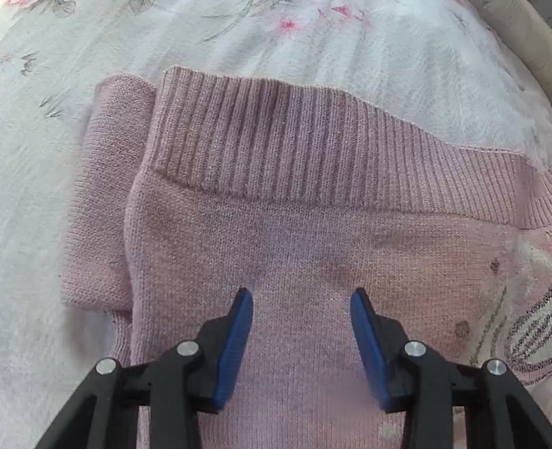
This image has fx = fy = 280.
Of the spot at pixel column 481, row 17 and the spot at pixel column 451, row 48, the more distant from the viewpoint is the spot at pixel column 481, row 17.
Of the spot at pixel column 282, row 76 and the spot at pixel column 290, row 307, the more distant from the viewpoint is the spot at pixel column 282, row 76.
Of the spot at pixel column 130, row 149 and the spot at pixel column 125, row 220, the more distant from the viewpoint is the spot at pixel column 130, row 149.
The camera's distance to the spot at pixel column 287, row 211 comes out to 163 mm.
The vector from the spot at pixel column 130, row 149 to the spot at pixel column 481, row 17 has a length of 866 mm.
